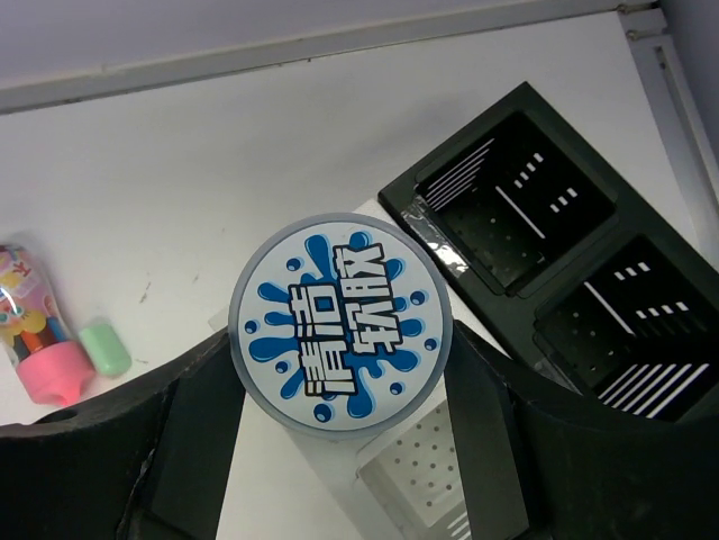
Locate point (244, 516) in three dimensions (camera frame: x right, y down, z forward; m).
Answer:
(-0.084, 0.175, 0.316)

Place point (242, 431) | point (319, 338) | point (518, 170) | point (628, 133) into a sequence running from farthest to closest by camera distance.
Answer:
point (628, 133)
point (242, 431)
point (518, 170)
point (319, 338)

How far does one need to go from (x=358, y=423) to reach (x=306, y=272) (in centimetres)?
4.2

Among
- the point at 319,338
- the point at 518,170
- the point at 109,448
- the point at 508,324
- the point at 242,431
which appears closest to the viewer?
the point at 109,448

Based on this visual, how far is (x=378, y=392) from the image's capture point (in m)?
0.114

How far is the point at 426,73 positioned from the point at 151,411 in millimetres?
389

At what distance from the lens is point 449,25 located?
414 mm

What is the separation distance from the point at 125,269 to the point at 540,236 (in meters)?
0.324

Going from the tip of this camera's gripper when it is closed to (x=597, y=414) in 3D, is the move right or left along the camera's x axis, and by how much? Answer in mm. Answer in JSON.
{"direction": "right", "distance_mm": 43}

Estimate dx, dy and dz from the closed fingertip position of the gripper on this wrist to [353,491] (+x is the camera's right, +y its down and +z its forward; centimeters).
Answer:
(0.1, 7.9, 5.1)

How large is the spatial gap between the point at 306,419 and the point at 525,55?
40.3 cm

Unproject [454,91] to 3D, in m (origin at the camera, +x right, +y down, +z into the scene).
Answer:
(0.082, -0.161, 0.392)

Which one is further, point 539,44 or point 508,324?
point 539,44

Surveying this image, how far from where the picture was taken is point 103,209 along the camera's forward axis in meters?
0.373

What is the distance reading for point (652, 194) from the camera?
1.199ft

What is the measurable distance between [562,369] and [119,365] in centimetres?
30.6

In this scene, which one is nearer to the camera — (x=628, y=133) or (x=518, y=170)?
(x=518, y=170)

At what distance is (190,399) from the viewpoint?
95mm

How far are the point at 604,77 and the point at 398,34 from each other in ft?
0.624

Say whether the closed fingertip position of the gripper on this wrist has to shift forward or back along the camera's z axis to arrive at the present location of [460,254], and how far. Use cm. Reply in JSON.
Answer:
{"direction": "forward", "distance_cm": 7.6}

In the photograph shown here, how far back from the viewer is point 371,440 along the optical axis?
0.206m

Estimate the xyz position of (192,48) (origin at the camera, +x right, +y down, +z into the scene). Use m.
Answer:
(-0.158, -0.210, 0.412)

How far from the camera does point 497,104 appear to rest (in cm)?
24.1

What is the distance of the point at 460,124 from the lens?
0.384 meters

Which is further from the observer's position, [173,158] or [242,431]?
[173,158]

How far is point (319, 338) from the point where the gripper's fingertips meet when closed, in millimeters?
31

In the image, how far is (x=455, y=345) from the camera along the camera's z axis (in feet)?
0.415
